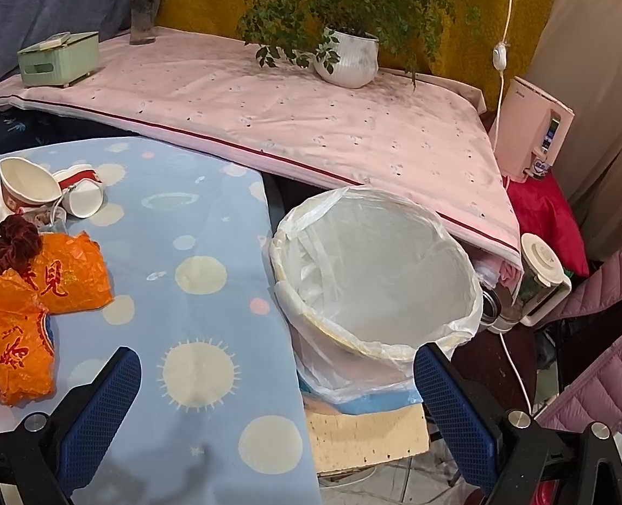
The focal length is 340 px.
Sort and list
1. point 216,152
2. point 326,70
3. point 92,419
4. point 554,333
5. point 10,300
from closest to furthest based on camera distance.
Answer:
point 92,419 → point 10,300 → point 216,152 → point 326,70 → point 554,333

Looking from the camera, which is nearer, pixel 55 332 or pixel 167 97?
pixel 55 332

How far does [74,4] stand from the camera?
690 millimetres

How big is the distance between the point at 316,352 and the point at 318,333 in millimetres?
24

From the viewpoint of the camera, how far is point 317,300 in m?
0.55

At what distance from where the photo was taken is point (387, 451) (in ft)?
1.49

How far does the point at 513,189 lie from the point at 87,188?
33.30 inches

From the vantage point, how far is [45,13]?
615 millimetres

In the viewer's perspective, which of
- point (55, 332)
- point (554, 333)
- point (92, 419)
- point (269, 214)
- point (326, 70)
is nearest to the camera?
point (92, 419)

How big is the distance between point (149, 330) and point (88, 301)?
0.07 meters

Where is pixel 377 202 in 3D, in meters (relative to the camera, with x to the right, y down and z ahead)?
(0.092, -0.068, 0.453)

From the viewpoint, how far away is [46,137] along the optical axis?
64.6 cm

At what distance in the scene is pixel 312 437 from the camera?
0.45m

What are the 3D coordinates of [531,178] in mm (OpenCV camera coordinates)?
(593, -195, 748)

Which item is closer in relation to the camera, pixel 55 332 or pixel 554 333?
pixel 55 332

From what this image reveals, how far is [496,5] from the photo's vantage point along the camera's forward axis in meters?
0.59

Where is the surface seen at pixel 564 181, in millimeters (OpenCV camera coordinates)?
(898, -247, 916)

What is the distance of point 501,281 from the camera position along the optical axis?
1.564ft

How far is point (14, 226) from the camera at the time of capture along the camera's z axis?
23.5 centimetres

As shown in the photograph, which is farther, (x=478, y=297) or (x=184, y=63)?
(x=184, y=63)

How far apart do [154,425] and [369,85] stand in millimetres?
856

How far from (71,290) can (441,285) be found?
439 mm

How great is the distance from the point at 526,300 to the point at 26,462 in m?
0.83
